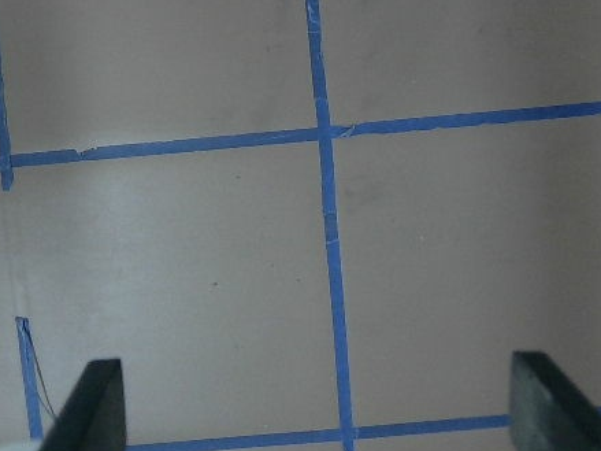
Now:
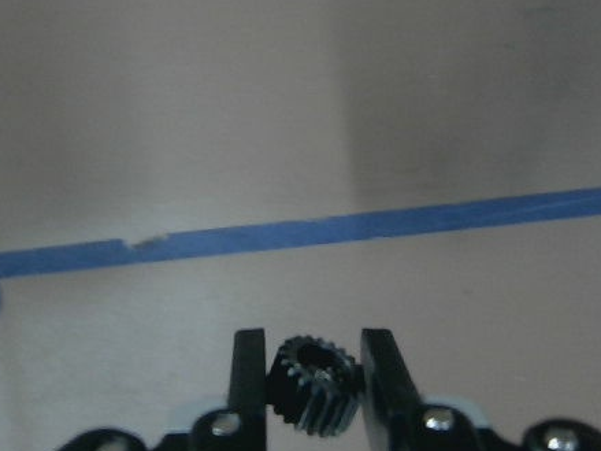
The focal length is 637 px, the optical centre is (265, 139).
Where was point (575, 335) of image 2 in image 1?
[289, 199]
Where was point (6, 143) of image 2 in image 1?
[18, 101]
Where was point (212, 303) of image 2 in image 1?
[117, 181]
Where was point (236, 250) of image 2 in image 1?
[129, 155]
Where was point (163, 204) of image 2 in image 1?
[94, 132]
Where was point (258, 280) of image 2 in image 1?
[139, 170]
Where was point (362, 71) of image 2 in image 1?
[190, 72]
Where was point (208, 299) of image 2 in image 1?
[115, 179]
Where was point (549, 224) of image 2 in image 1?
[276, 145]
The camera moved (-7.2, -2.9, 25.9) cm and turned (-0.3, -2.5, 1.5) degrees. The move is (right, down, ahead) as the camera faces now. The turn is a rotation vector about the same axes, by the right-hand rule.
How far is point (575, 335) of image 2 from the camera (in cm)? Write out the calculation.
Match in image 1: (289, 199)
Lens distortion: small
Without the rotation = (289, 199) rotated by (0.3, 2.5, -1.5) degrees = (318, 195)
Shift in x = 318 - 575 = -257 px
Pixels from centre = 318 - 265 = 53 px
Depth = (focal length * move right - pixels from centre * move ahead) / shift = (637 * (-7.2) - 53 * 25.9) / (-257) = (-4586.4 - 1372.7) / (-257) = -5959.1 / (-257) = 23.2 cm
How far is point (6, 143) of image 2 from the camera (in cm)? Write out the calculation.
Match in image 1: (18, 101)
Lens distortion: small
Without the rotation = (18, 101) rotated by (0.3, 2.5, -1.5) degrees = (48, 104)
Shift in x = 48 - 6 = 42 px
Pixels from centre = 48 - 265 = -217 px
Depth = (focal length * move right - pixels from centre * move ahead) / shift = (637 * (-7.2) - (-217) * 25.9) / 42 = (-4586.4 - (-5620.3)) / 42 = 1033.9 / 42 = 24.6 cm
